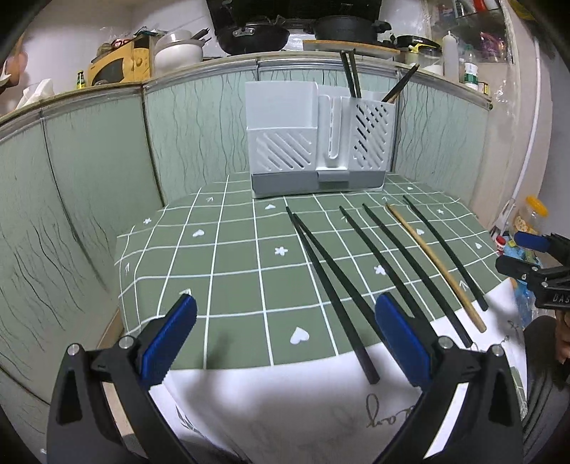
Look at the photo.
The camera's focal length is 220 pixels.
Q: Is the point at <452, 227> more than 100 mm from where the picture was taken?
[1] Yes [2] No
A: 1
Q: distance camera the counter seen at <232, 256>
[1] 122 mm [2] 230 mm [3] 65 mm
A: 2
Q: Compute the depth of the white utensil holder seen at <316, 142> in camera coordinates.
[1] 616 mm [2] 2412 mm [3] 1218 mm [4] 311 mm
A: 4
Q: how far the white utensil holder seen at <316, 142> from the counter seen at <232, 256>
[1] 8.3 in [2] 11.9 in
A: 1
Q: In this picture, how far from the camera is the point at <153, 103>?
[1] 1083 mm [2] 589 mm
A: 2
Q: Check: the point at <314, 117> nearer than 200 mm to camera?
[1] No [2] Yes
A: 1
